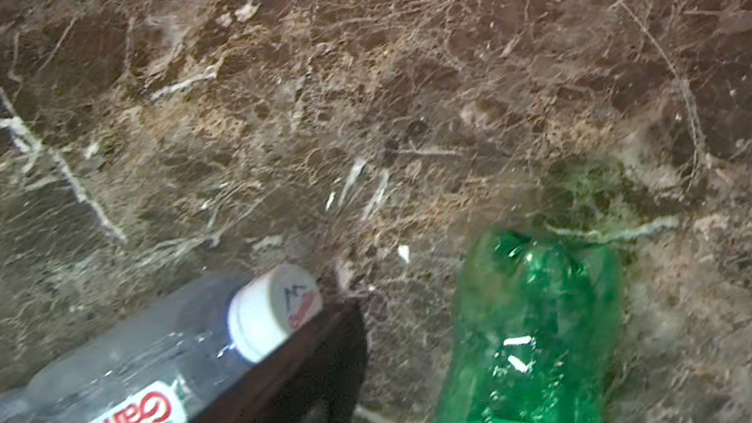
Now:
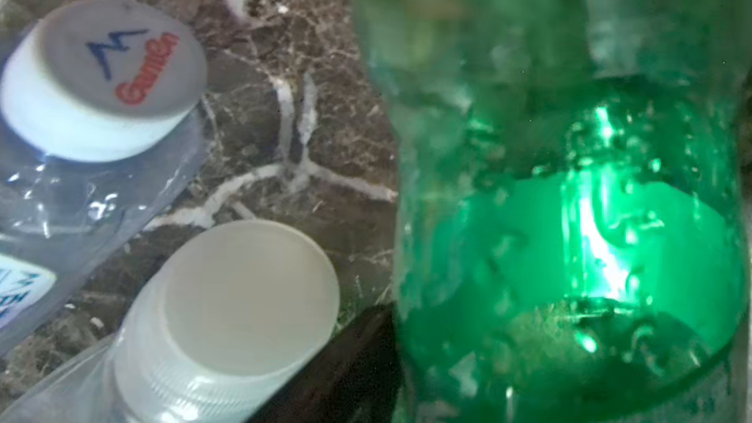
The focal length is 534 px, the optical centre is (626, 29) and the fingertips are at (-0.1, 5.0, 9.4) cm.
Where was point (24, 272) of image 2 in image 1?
out of view
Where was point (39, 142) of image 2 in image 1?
[236, 341]
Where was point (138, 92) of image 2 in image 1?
[296, 321]
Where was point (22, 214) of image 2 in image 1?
[206, 384]
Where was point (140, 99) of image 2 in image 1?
[295, 326]
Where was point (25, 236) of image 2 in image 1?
[200, 398]
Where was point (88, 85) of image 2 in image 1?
[280, 314]
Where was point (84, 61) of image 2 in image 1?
[282, 300]
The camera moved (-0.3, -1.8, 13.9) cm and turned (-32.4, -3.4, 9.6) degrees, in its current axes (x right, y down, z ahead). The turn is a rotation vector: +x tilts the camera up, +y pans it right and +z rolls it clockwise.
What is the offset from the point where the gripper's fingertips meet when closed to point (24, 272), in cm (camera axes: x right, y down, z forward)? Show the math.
Match in image 1: out of view, so can't triangulate
Estimated depth ~ 11.9 cm
Right of the camera ~ -13.5 cm
Down from the camera ~ 5.0 cm
Offset = (right, down, depth) - fingertips = (-13.5, 5.0, 11.9) - (-0.1, 5.0, 9.4) = (-13.4, 0.0, 2.5) cm
Between the fingers? no
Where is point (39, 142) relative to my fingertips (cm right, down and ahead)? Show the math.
Match in image 1: (236, 341)
Lens distortion: small
With the camera's turn undone = (236, 341) rotated by (32.4, 3.4, -9.6) degrees = (361, 51)
Parallax in x = 361 - 39 = 322 px
Pixels from centre = 361 - 626 = -265 px
Depth = (focal length * move right - pixels from centre * move ahead) / parallax = (534 * (-0.3) - (-265) * 13.9) / 322 = (-160.2 - (-3683.5)) / 322 = 3523.3 / 322 = 10.9 cm
Right of the camera ~ -12.1 cm
Down from the camera ~ 2.1 cm
Offset = (right, down, depth) - fingertips = (-12.1, 2.1, 10.9) - (-0.1, 5.0, 9.4) = (-12.0, -2.9, 1.5) cm
Between the fingers? no
